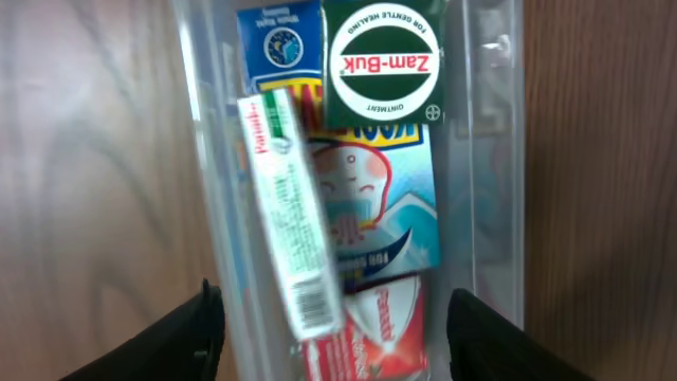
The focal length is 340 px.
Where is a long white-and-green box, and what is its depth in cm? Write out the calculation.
Location: (288, 206)
Opposite edges: (264, 93), (320, 335)
Size in pixels = sqrt((320 - 264)^2 + (335 - 93)^2) = 248 px
Actual size ≈ 12.3 cm
Distance from the camera = focal length * actual size / size in pixels = 340 * 12.3 / 248 = 16.9 cm
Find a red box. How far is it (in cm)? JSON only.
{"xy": [383, 333], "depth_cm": 23.3}
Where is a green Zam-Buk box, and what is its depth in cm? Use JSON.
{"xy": [383, 61], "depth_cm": 18.6}
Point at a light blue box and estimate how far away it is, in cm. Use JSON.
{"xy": [386, 206], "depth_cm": 22.0}
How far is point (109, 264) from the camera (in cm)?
23.4
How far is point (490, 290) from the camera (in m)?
0.222
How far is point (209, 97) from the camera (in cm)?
22.3
